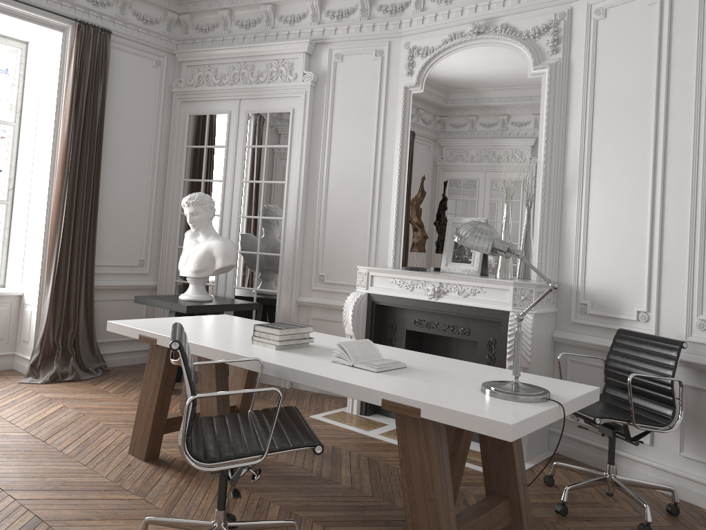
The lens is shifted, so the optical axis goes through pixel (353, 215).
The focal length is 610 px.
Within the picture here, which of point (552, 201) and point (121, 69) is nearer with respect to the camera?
point (552, 201)

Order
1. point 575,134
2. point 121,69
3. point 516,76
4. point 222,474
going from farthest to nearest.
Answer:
point 121,69 > point 516,76 > point 575,134 > point 222,474

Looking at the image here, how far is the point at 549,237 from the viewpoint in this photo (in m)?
4.27

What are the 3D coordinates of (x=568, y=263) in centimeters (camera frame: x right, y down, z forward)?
(148, 33, 419)

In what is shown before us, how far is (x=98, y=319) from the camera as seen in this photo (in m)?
5.70

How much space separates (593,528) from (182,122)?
4931mm

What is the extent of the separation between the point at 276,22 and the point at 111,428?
12.5 feet

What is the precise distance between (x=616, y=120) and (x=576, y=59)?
1.90 ft

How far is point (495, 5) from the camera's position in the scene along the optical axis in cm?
471

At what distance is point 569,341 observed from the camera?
13.4ft

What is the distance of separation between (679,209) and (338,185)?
2.77 meters

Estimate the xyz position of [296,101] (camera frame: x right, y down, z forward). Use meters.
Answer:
(-0.52, -1.05, 5.60)

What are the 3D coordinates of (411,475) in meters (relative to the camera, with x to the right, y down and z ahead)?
(0.22, 1.00, 2.34)

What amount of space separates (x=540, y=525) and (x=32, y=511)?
2392 mm

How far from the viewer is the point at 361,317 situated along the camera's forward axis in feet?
15.5

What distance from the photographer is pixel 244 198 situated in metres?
5.76

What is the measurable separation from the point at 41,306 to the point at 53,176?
1137 millimetres

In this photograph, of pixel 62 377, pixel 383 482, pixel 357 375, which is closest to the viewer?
pixel 357 375

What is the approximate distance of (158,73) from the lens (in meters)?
6.12

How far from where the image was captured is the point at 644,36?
387 centimetres

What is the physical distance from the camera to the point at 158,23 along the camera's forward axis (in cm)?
608

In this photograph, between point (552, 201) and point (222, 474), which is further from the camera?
point (552, 201)

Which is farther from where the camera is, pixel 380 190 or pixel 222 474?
pixel 380 190
